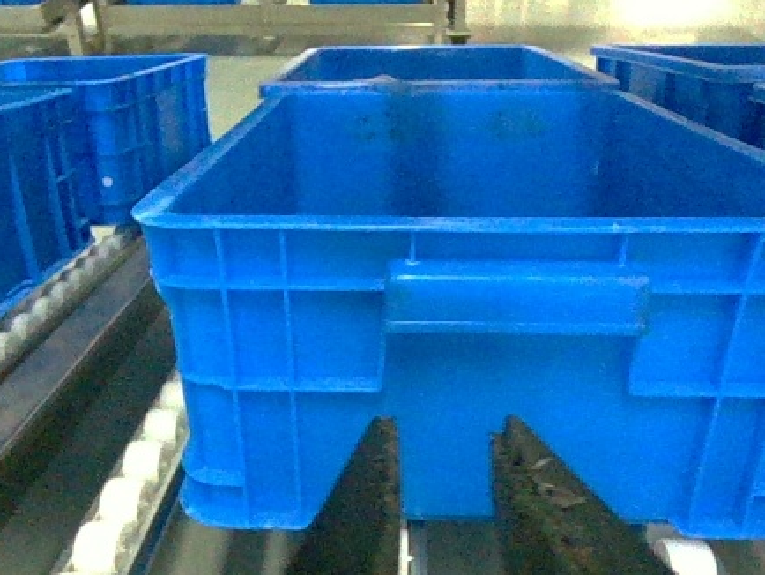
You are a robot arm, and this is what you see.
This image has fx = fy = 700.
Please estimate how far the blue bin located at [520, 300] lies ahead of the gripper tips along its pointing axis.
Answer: 16.3 centimeters
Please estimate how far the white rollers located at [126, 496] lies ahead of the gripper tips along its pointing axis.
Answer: 20.3 centimeters
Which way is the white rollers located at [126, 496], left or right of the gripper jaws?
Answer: Left
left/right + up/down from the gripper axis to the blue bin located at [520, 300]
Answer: Right 5.1 centimeters, down 6.3 centimeters
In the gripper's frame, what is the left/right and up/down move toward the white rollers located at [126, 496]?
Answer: Left 14.1 centimeters, down 21.1 centimeters
